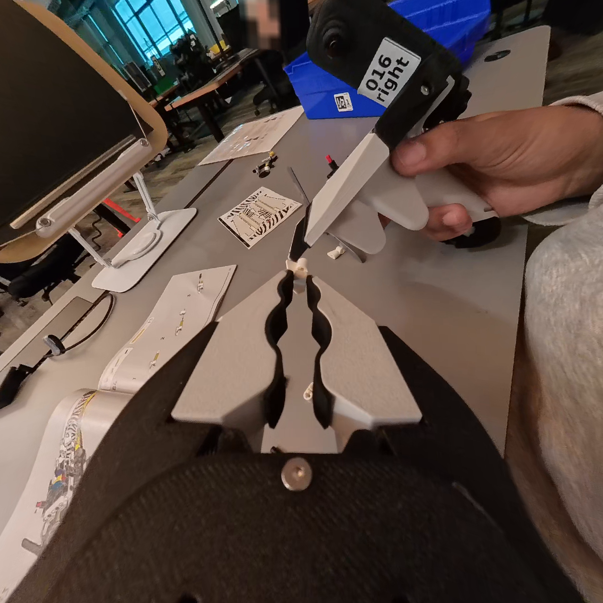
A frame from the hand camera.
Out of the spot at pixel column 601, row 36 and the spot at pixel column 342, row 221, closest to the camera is the spot at pixel column 342, row 221.
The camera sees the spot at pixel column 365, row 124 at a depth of 46.0 centimetres.
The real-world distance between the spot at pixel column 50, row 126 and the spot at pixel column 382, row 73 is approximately 44.2 centimetres.
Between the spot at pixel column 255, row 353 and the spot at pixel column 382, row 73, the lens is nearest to the spot at pixel column 255, row 353.
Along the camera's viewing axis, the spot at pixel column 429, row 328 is 19.9 centimetres out.
